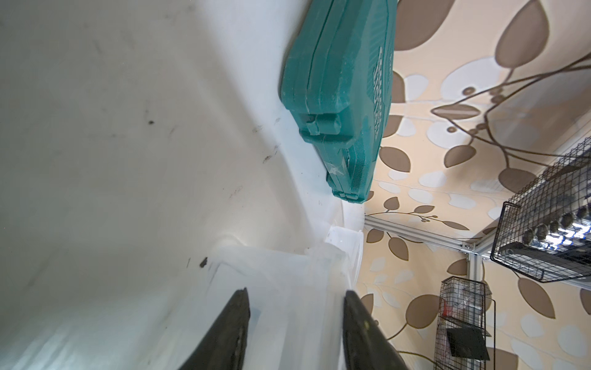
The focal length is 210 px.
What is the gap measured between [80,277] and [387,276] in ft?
3.091

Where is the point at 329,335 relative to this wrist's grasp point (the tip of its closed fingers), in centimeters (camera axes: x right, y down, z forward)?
(1.5, 1.2, -0.5)

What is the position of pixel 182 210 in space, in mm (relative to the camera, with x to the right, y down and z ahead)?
(-56, 12, 103)

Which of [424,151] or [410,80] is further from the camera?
[424,151]

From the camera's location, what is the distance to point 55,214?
0.064m

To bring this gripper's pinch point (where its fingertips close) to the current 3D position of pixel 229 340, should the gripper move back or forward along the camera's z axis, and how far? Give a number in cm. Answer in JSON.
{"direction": "back", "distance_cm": 2.7}

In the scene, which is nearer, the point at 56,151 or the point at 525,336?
the point at 56,151

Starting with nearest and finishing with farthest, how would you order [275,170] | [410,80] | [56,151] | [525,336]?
[56,151] → [275,170] → [410,80] → [525,336]

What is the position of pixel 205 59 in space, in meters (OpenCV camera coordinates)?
(-0.043, -0.056, 0.098)

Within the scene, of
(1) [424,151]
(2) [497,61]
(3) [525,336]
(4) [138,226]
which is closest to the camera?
(4) [138,226]

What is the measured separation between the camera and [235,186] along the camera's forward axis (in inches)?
5.21

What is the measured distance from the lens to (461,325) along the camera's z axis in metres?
0.605

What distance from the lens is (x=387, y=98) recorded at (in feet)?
1.049

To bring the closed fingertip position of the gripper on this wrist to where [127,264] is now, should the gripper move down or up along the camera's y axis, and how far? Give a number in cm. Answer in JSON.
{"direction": "up", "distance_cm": 2.0}

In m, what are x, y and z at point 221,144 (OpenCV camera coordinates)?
(-0.041, -0.021, 0.116)

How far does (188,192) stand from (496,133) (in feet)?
1.765

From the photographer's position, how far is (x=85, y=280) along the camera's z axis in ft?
0.242

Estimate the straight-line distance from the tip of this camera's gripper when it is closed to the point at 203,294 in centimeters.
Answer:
6.5

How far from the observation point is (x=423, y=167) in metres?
0.547

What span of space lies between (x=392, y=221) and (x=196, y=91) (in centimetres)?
93.4

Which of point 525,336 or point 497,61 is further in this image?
point 525,336

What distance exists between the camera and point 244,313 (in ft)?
0.285

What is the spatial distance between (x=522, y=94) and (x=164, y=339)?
0.527 m

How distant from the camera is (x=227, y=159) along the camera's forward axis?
4.83 inches

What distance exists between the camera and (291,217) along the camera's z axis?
219mm

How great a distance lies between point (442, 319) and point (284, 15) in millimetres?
874
